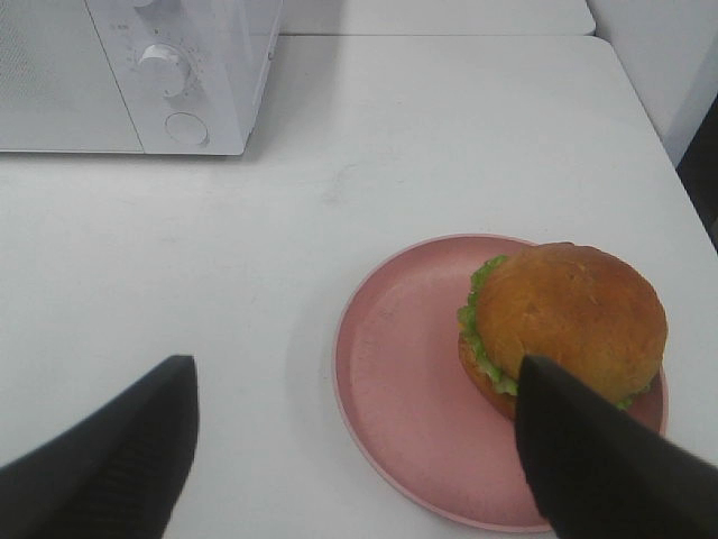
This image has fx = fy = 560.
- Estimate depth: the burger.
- 29.9 centimeters.
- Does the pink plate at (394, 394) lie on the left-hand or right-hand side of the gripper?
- Right.
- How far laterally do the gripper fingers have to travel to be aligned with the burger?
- Right: 11.3 centimeters.
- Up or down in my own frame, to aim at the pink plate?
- Down.
